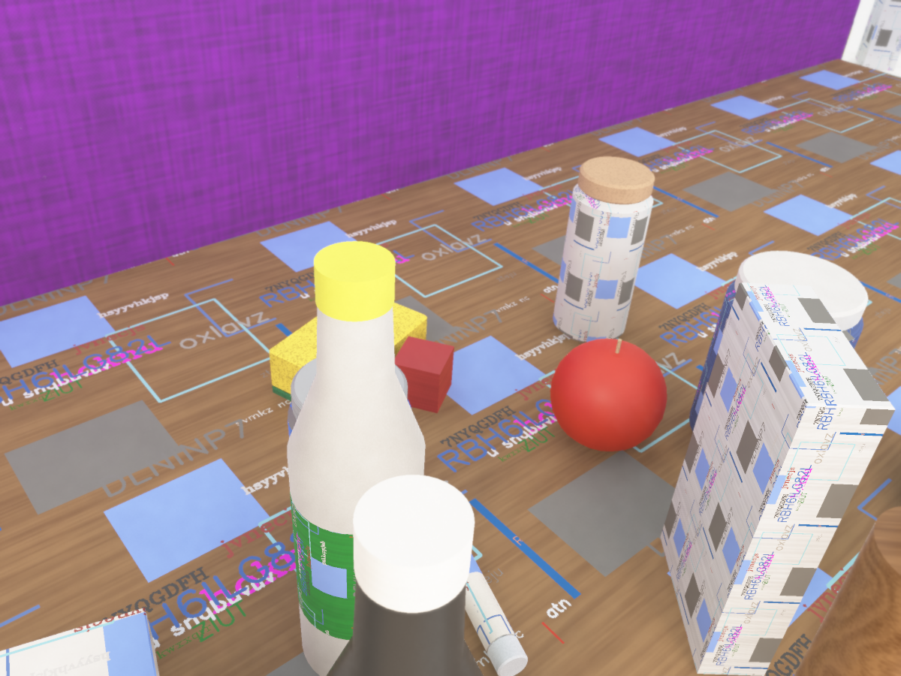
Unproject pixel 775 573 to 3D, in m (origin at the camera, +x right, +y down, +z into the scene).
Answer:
(0.152, 0.110, 0.380)

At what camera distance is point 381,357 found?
31.4 cm

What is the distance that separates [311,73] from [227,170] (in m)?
0.12

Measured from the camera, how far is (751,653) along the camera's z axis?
0.42 meters

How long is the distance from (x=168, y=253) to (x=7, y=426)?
23.7 cm

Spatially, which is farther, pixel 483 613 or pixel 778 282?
pixel 778 282

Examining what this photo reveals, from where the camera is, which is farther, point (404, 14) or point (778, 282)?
point (404, 14)

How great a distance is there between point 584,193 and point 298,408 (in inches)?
11.85

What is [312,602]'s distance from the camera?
1.253 feet

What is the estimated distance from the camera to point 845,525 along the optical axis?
521mm

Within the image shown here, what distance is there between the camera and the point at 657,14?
1.03 m

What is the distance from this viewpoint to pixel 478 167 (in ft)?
3.09

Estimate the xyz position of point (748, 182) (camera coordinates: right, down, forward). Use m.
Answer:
(0.348, -0.181, 0.951)

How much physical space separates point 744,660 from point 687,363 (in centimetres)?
27.7

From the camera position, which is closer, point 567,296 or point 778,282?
point 778,282

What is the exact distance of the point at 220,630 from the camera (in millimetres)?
433

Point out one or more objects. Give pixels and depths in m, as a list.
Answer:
- box (767, 474): 0.353 m
- jar (603, 248): 0.609 m

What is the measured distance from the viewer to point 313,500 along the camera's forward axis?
0.34 metres
